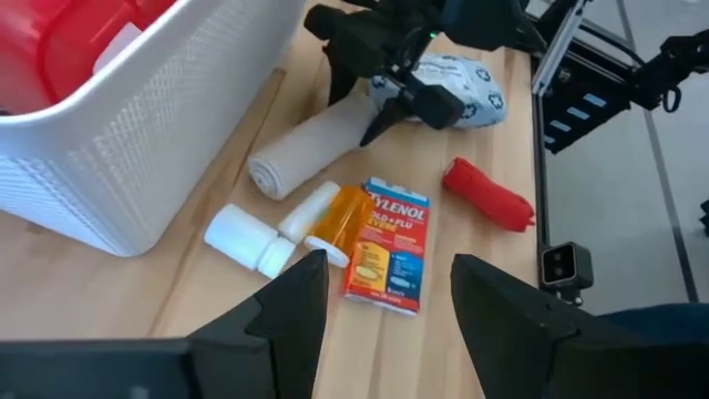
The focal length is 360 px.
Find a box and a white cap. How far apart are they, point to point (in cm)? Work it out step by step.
Box: pixel (384, 269), depth ≈ 36.4 cm
White cap: pixel (338, 259), depth ≈ 34.4 cm
Offset in the image plane ≈ 4.8 cm
Depth offset = 36.4 - 34.4 = 2.0 cm
Straight-line distance = sqrt(offset in the image plane^2 + depth offset^2) = sqrt(4.8^2 + 2.0^2) = 5.2 cm
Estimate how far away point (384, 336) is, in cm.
36.0
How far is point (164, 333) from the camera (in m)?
0.292
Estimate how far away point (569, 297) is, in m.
0.405
